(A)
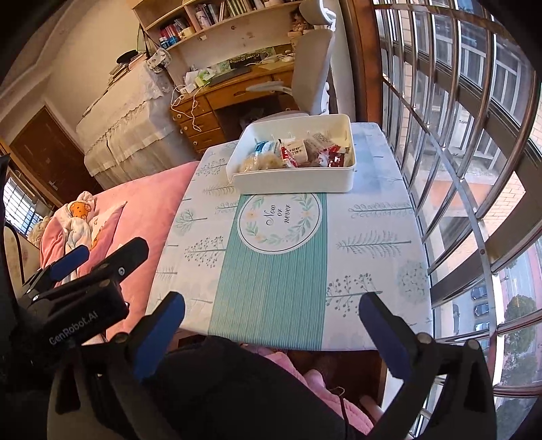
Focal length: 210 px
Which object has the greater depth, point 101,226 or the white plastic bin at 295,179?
Point 101,226, by depth.
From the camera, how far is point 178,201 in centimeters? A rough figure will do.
It's about 85 centimeters away.
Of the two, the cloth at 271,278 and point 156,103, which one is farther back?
Point 156,103 is deeper.
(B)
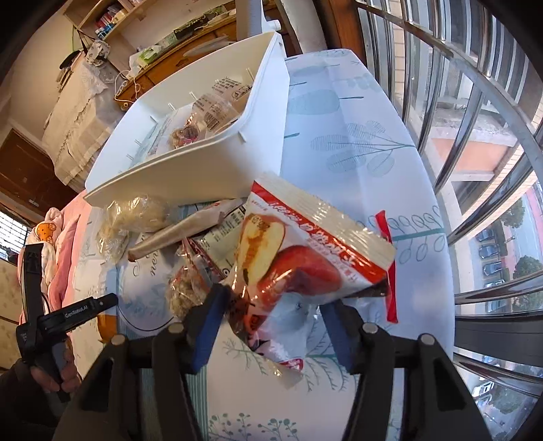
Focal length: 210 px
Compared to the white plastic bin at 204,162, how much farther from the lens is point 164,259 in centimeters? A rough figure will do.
8 centimeters, approximately.
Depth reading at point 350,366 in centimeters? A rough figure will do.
Depth: 7 centimeters.
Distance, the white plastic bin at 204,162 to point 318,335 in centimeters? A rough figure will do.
Approximately 15 centimeters.
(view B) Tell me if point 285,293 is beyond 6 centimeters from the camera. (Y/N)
Y.
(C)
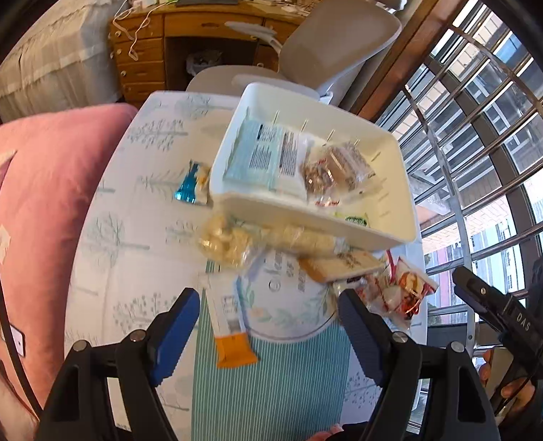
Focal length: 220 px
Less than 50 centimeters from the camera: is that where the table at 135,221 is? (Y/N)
Y.
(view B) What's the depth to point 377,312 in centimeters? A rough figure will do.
I'd estimate 13 centimeters.
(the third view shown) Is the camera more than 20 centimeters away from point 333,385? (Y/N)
Y.
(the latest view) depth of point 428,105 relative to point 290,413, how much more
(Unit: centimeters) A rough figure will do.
It's 34 centimeters farther away.
